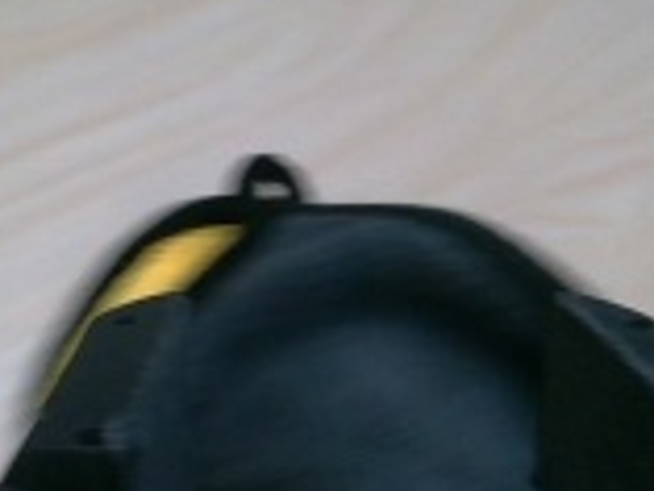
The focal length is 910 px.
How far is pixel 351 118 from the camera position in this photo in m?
0.327

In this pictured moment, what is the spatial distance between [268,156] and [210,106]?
2.9 centimetres

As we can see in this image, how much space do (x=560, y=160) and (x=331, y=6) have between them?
11.2cm

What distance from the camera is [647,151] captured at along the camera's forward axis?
37.5 centimetres

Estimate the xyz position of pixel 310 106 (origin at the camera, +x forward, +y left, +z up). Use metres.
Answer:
(0.325, 0.006, 0.049)

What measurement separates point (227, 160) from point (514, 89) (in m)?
0.142

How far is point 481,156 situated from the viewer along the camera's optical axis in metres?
0.336

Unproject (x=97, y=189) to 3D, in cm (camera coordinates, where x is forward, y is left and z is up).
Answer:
(26.5, 6.8, 1.6)

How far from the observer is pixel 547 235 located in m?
0.316

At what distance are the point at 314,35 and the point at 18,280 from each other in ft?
0.561

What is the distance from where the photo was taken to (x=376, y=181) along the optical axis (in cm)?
30.7

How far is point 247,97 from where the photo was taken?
1.042ft

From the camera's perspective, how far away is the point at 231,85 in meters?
0.319

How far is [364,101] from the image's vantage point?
1.103ft

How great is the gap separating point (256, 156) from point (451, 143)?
8.0cm

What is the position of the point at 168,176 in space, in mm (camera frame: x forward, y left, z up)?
(278, 49, 21)

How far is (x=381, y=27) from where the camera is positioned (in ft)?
1.234

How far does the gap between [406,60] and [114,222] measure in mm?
156
